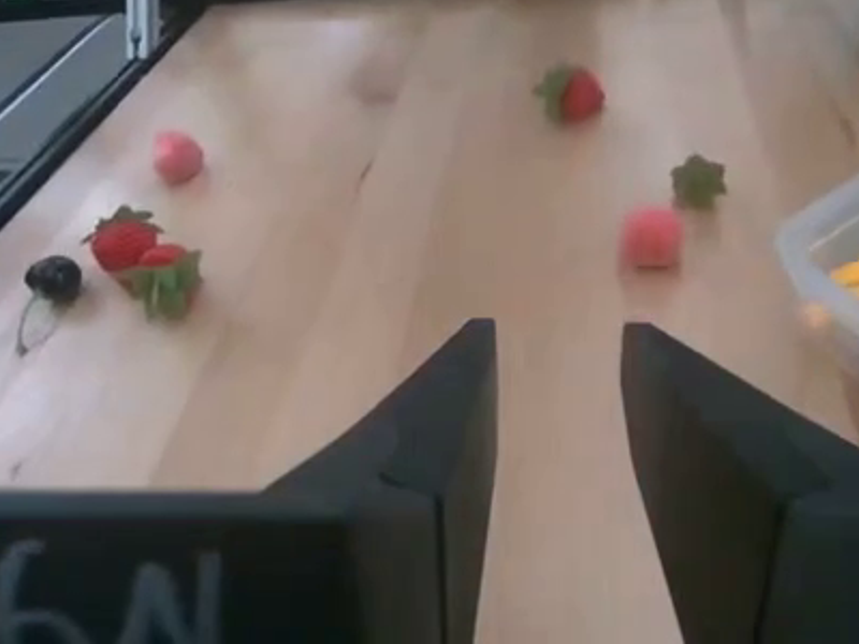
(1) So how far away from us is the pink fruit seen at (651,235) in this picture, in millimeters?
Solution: 331 mm.
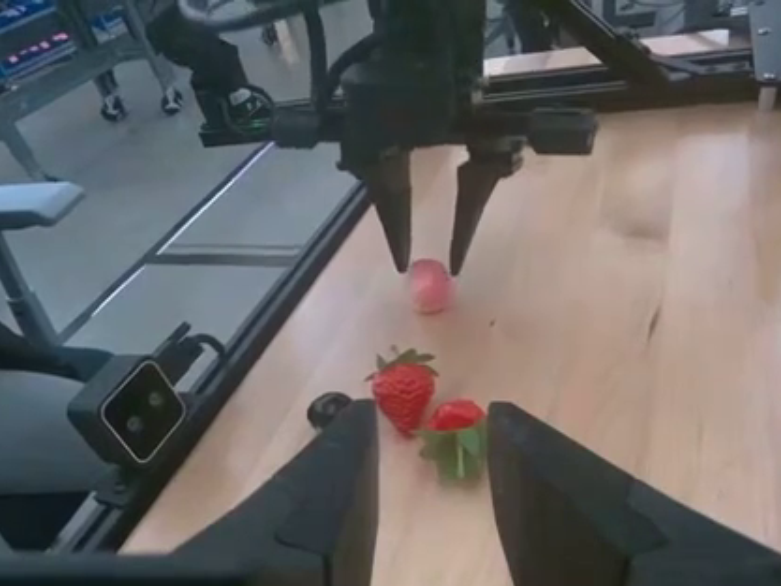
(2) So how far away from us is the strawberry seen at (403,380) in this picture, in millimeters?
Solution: 303 mm.
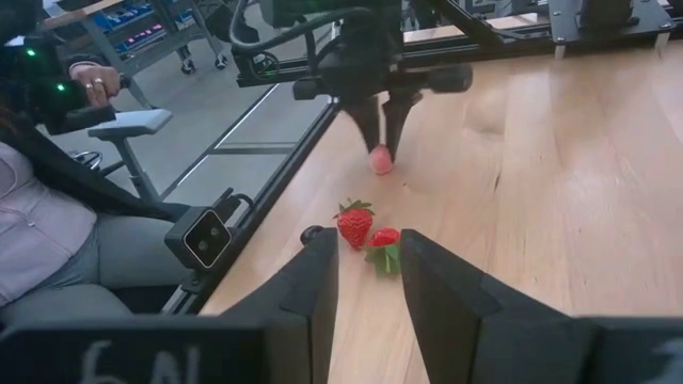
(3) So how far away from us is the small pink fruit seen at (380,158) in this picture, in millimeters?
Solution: 372 mm.
